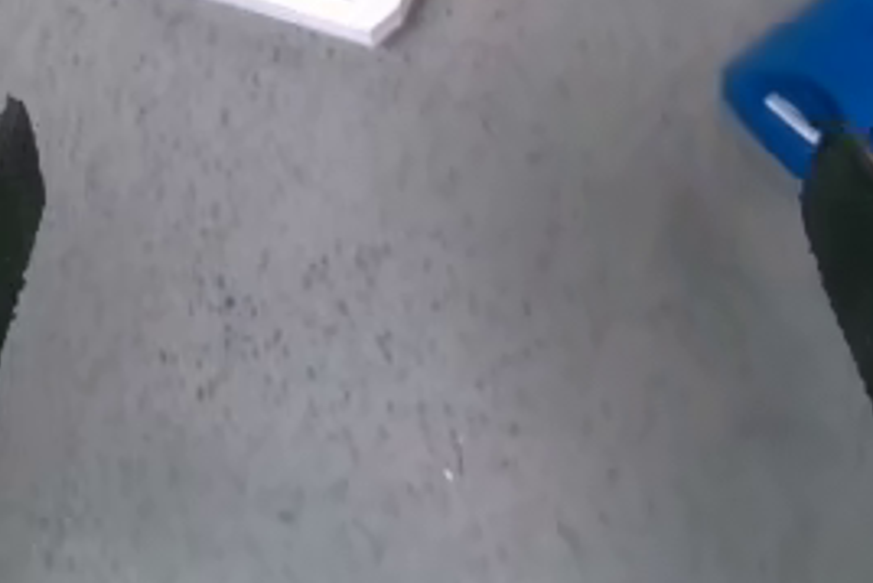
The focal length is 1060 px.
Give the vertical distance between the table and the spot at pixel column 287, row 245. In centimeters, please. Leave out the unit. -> 0.0
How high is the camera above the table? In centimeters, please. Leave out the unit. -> 41.3
